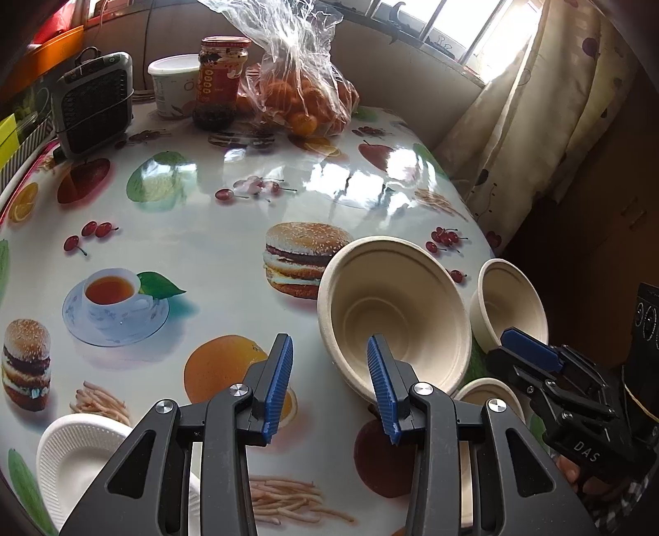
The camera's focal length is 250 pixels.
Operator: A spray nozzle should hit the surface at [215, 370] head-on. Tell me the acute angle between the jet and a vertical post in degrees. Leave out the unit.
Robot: 0
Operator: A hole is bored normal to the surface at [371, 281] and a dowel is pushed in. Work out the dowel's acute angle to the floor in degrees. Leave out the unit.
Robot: 31
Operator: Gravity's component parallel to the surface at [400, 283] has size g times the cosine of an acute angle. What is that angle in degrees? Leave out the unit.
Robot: 31
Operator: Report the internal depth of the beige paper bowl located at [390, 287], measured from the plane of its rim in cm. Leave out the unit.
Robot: 4.7
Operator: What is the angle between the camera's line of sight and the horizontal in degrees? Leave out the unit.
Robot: 53
